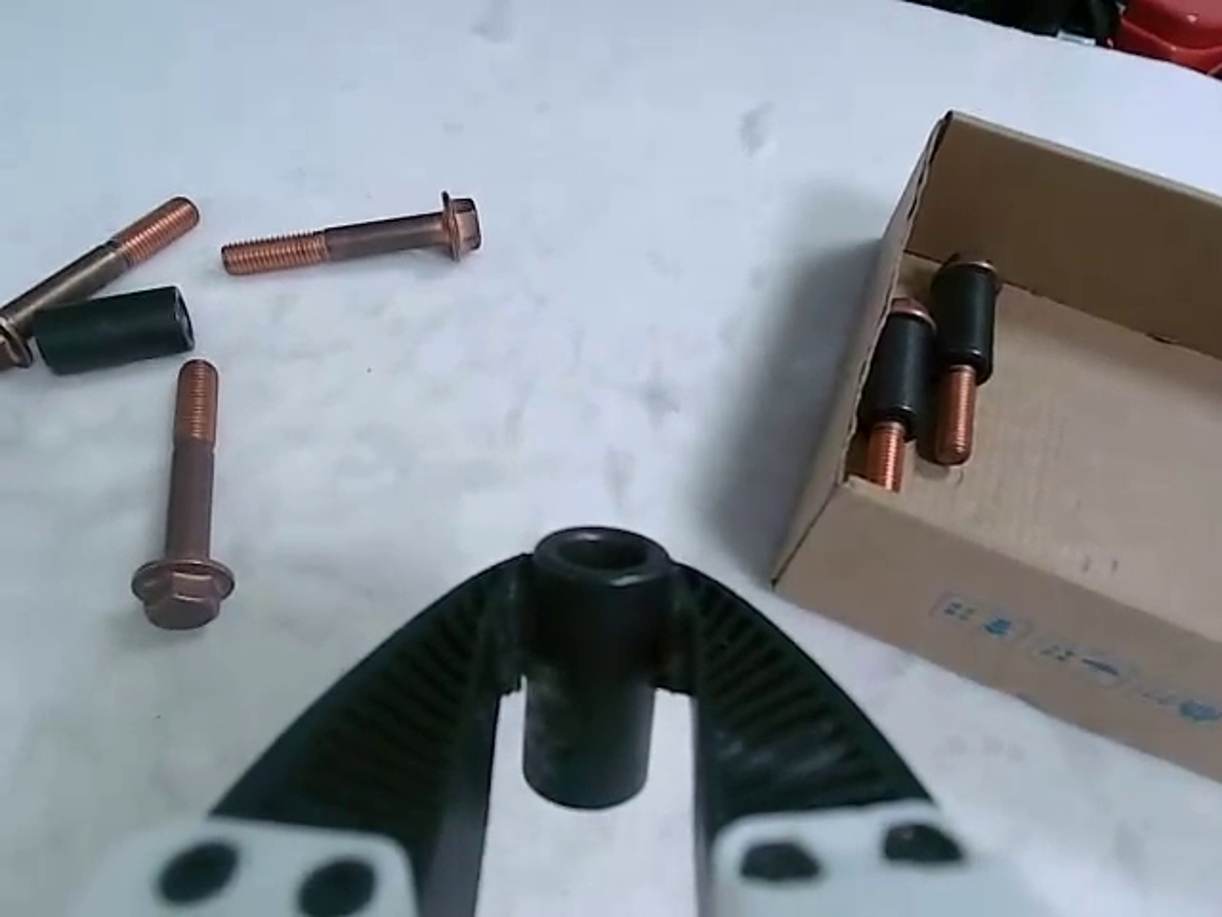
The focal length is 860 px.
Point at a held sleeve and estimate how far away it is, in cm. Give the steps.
Pixel: (590, 698)
Edge pixels: (526, 666), (661, 670)
Apparent size = √((661 - 526)² + (670 - 666)²) = 135 px
Real size ≈ 1.9 cm
Depth = focal length × real size / apparent size = 860 × 1.9 / 135 = 12.1 cm
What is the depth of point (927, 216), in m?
0.256
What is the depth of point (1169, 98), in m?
0.337
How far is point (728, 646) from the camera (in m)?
0.113
